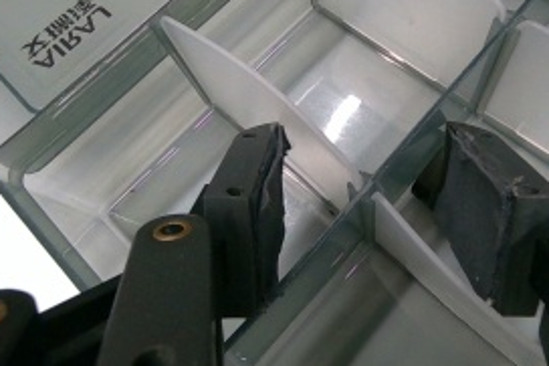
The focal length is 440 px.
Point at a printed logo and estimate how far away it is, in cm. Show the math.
Location: (69, 29)
Opposite edges: (30, 61), (98, 7)
Size in pixels = sqrt((98 - 30)^2 + (61 - 7)^2) = 87 px
Physical size ≈ 3.0 cm
Depth = focal length * physical size / size in pixels = 440 * 3.0 / 87 = 15.2 cm
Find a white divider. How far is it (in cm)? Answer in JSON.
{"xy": [416, 11], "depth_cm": 11.3}
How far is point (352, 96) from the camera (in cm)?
13.5
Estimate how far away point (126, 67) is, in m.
0.101
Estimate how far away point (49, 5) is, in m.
0.163
